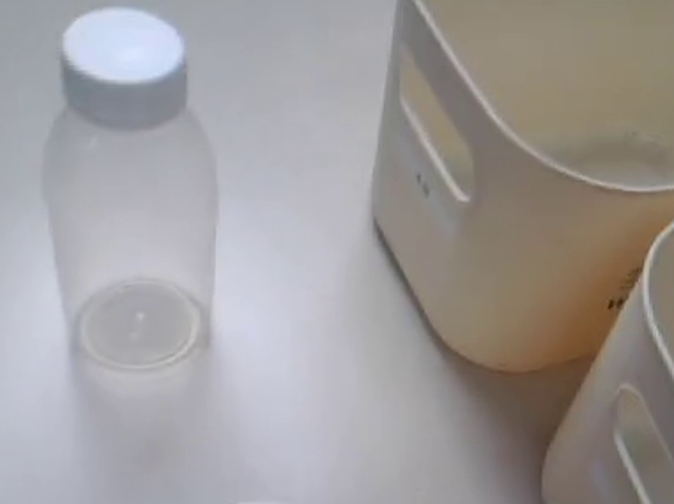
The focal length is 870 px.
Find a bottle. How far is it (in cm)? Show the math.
Location: (130, 160)
Endpoints: (45, 189), (216, 189)
Size in the image = 216 - 45 = 171 px
True size ≈ 5.8 cm
Distance = focal length · true size / size in the image = 870 · 5.8 / 171 = 29.5 cm
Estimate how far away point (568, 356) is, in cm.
42.9
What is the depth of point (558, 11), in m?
0.465
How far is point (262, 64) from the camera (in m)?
0.522
